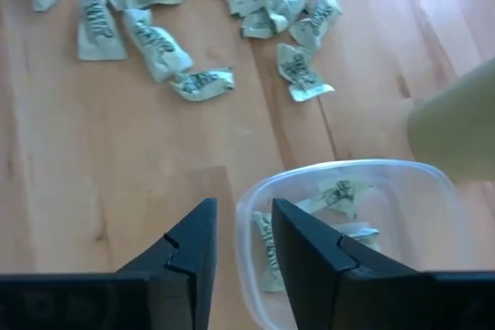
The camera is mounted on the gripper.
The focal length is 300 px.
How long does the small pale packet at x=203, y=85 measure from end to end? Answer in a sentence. It's 4.4 centimeters long.
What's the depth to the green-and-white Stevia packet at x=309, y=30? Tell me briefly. Depth: 24.1 centimeters.
